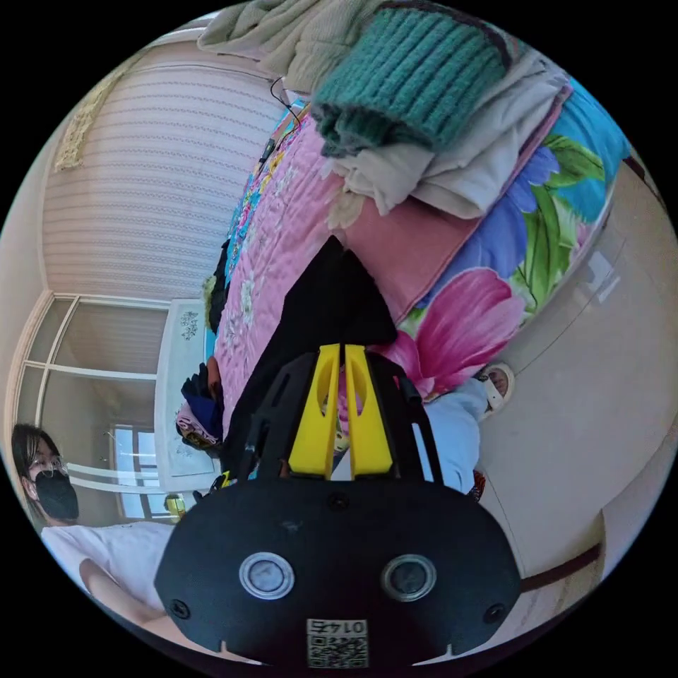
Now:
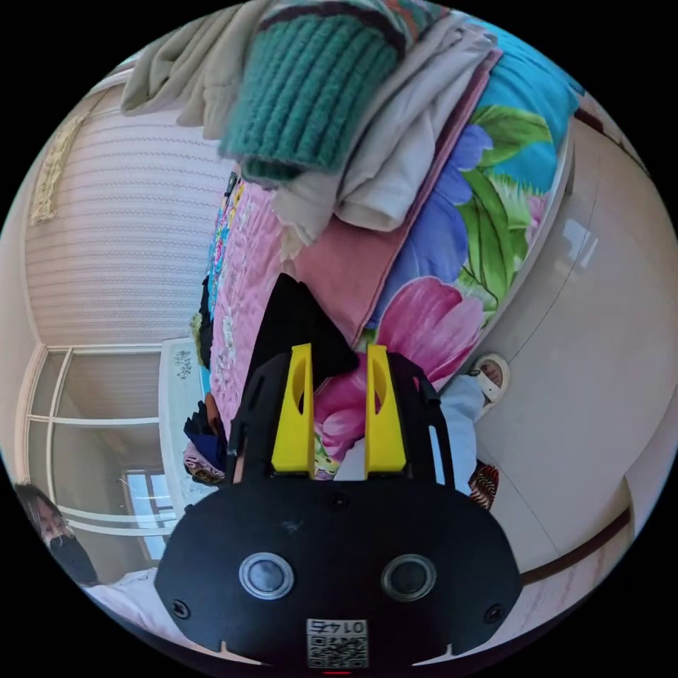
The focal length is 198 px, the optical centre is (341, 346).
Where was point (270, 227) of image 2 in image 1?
[318, 194]
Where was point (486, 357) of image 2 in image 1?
[496, 366]
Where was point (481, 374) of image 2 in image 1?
[488, 381]
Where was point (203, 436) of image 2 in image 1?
[201, 399]
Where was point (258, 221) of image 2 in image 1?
[301, 187]
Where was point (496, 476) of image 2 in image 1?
[482, 483]
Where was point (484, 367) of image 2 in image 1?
[493, 375]
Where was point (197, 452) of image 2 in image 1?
[191, 414]
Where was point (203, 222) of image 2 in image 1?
[231, 185]
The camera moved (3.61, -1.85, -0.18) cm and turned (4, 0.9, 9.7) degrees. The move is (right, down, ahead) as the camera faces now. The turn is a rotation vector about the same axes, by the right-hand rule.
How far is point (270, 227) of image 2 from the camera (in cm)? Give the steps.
Match in image 1: (318, 194)
Lens distortion: too large to triangulate
Depth by eye ≈ 28.6 cm
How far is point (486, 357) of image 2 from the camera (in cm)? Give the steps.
Match in image 1: (496, 366)
Lens distortion: too large to triangulate
Depth by eye ≈ 49.8 cm
